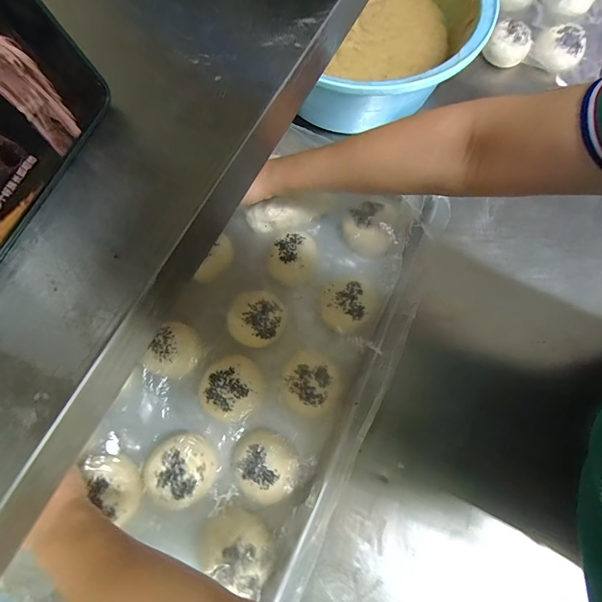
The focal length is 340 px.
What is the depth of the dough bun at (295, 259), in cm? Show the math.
Endpoints: (292, 232), (292, 286)
Real size ≈ 7.6 cm
Size in the image = 286 - 232 = 54 px
Depth = focal length * real size / size in the image = 340 * 7.6 / 54 = 47.9 cm
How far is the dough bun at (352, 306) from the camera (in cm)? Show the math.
Endpoints: (319, 306), (377, 306)
Real size ≈ 7.9 cm
Size in the image = 377 - 319 = 58 px
Depth = focal length * real size / size in the image = 340 * 7.9 / 58 = 46.3 cm
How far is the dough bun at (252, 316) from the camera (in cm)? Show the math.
Endpoints: (226, 319), (285, 319)
Real size ≈ 7.9 cm
Size in the image = 285 - 226 = 59 px
Depth = focal length * real size / size in the image = 340 * 7.9 / 59 = 45.5 cm
